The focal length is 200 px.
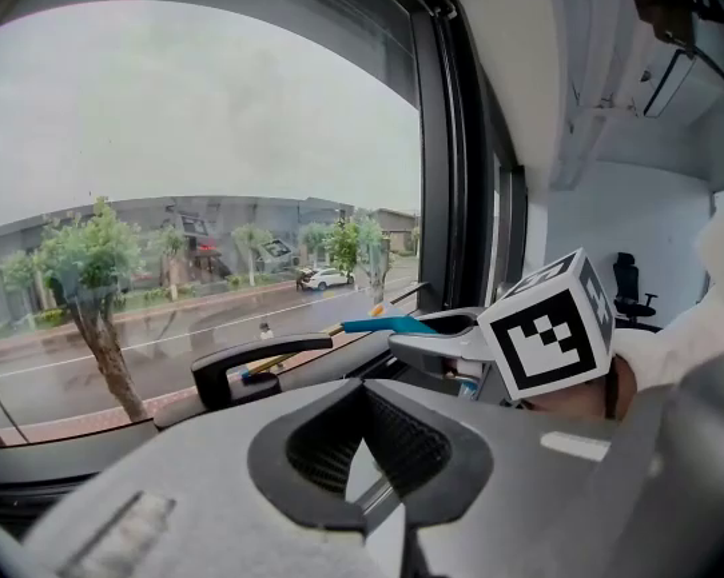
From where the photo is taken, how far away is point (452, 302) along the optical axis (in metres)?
0.382

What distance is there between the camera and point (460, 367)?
157 millimetres

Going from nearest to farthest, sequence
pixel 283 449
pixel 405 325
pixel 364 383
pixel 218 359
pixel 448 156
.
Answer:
pixel 283 449 → pixel 364 383 → pixel 218 359 → pixel 405 325 → pixel 448 156

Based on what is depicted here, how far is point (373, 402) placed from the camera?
9.1cm

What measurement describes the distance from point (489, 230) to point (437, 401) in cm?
37.7

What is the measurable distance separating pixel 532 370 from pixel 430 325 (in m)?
0.137

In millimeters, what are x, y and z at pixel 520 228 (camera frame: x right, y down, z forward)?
(1565, -585, 1647)

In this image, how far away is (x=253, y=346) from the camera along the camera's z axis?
0.544 feet

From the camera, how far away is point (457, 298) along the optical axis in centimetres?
37.9

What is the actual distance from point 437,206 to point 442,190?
32 mm

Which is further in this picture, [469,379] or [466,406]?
[469,379]

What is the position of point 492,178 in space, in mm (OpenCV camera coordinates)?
(258, -217, 326)

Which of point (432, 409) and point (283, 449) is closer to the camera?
point (283, 449)

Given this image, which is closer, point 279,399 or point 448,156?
point 279,399

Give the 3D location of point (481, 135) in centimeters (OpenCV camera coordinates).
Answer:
(23.0, -29.3, 29.4)

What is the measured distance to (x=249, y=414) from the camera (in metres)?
0.068

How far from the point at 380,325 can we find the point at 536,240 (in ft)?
9.854

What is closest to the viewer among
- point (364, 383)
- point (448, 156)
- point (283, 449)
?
point (283, 449)

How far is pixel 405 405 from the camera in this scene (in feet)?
0.255

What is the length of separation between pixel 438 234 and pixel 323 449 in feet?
1.245

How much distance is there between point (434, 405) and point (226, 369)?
16.3cm

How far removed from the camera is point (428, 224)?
376 millimetres

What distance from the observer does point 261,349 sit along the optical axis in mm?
167
